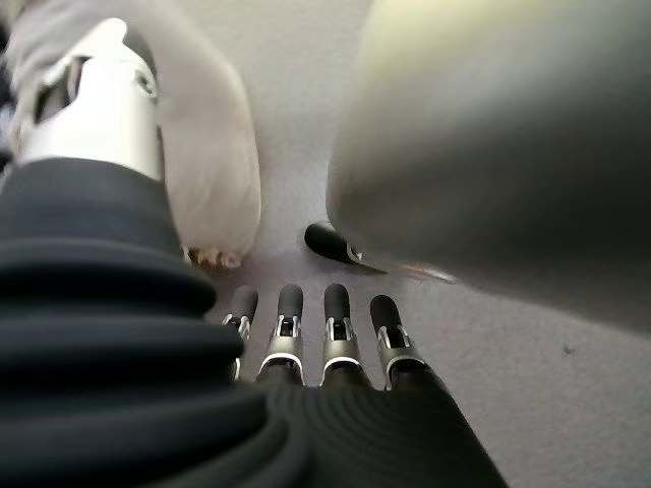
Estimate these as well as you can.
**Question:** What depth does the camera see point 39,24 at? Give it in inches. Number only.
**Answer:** 9.6

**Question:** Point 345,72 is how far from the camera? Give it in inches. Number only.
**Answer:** 20.6

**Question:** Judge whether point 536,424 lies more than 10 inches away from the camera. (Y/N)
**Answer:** Y

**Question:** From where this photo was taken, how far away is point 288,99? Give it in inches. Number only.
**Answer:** 20.8

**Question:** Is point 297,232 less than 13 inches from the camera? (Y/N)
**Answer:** N

